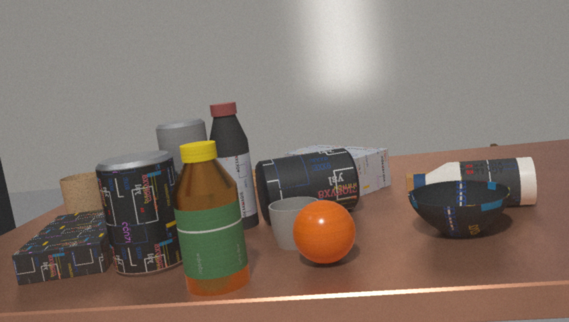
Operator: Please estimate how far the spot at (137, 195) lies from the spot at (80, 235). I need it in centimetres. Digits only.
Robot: 11.3
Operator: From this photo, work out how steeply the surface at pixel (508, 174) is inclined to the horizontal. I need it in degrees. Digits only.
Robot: 57
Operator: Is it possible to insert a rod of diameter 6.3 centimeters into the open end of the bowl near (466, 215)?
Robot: Yes
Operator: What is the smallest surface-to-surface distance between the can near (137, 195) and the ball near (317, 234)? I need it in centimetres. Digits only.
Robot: 11.6
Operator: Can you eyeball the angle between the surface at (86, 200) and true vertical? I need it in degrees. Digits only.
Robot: 1
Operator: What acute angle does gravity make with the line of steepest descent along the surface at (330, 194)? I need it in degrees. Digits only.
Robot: 11
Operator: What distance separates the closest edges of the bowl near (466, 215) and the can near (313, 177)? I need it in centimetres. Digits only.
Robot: 7.7
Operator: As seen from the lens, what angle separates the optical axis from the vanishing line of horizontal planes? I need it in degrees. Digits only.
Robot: 10
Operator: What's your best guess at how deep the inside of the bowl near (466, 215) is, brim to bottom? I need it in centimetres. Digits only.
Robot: 3.2
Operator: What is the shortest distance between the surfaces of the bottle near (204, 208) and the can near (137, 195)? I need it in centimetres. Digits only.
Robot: 3.9
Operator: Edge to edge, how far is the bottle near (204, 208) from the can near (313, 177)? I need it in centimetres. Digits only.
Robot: 10.7
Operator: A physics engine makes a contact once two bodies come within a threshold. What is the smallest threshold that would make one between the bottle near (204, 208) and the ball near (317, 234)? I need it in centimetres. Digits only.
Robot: 4.3
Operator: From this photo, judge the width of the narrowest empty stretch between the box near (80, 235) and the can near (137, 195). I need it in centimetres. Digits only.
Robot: 0.9
